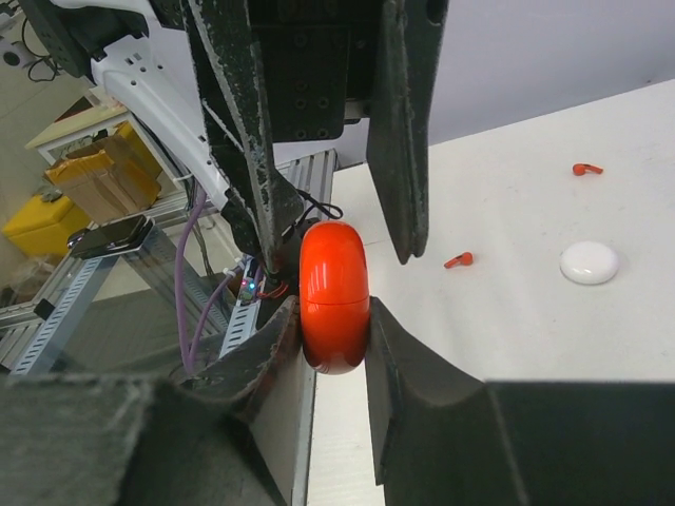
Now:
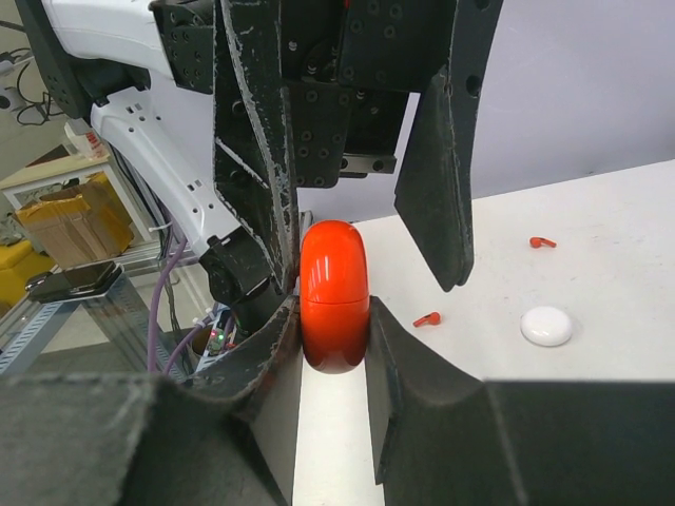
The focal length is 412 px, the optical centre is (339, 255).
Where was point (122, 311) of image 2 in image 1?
[160, 261]
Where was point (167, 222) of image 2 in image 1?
[189, 172]
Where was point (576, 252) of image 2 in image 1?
[626, 178]
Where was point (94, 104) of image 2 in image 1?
[92, 59]
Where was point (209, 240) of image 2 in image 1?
[226, 193]
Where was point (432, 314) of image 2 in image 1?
[464, 254]
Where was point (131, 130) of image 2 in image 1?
[133, 83]
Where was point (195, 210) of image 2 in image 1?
[209, 162]
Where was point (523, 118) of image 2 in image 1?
[569, 23]
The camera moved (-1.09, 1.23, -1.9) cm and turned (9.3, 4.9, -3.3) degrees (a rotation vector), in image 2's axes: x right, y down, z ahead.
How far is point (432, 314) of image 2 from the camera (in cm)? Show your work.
Same point in image 1: (464, 254)
Lens distortion: small
Corrected for the turn = (464, 254) rotated by (-9.3, -4.9, 3.3) degrees = (426, 327)
Parallax in y = 327 - 314 = 13 px
Pixels from centre = 327 - 255 = 72 px
Depth = (focal length * move down - pixels from centre * move ahead) / parallax = (412 * 1.23 - 72 * (-1.9)) / 13 = (506.76 - (-136.8)) / 13 = 643.56 / 13 = 49.5 cm
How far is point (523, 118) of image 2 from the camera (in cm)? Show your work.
Same point in image 1: (569, 23)
Lens distortion: small
Corrected for the turn = (569, 23) rotated by (-9.3, -4.9, 3.3) degrees = (521, 123)
Parallax in y = 123 - 118 = 5 px, too small to triangulate
Estimated depth ≈ 71.5 cm
